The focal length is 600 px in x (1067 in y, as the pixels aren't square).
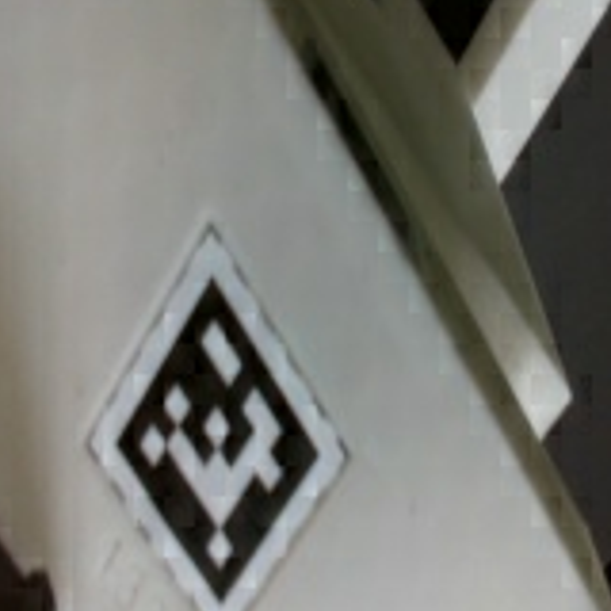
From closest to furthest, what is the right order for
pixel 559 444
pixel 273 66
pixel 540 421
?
pixel 273 66 < pixel 540 421 < pixel 559 444

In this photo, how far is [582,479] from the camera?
295 millimetres

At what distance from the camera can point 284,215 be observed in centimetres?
7.4

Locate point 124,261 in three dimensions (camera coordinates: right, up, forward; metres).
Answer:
(-0.023, 0.003, 0.076)

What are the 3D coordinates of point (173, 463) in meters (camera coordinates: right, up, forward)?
(-0.018, -0.012, 0.081)

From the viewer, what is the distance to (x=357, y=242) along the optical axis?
0.241 feet

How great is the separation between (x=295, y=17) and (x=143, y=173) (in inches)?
0.91

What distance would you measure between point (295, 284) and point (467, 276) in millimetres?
49

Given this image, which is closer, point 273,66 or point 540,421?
point 273,66

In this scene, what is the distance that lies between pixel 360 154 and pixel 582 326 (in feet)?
0.749

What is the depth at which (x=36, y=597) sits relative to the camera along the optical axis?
0.081 metres

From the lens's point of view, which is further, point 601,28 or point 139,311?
point 601,28

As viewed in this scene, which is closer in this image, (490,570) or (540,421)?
(490,570)

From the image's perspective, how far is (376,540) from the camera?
0.081 m

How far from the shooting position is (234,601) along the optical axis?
0.084 metres

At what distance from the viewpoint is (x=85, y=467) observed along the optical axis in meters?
0.082

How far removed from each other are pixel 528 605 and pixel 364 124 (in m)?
0.047

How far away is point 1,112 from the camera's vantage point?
0.243ft

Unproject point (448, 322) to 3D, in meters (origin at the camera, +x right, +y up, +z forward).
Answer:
(0.018, -0.001, 0.077)

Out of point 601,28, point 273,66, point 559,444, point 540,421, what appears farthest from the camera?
point 559,444

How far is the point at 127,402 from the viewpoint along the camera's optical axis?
0.080 metres

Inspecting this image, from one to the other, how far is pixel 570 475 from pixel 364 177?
0.846 ft

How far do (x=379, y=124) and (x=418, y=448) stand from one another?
36 millimetres
